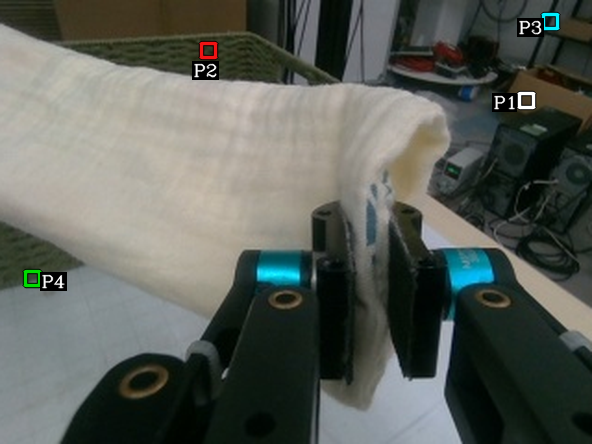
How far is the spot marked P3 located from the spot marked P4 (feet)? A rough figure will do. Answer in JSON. {"answer_ft": 10}
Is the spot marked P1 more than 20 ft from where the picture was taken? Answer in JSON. {"answer": false}
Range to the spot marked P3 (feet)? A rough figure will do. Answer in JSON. {"answer_ft": 8}
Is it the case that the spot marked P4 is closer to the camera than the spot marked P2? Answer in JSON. {"answer": true}
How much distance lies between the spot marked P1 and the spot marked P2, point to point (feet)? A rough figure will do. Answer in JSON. {"answer_ft": 8}
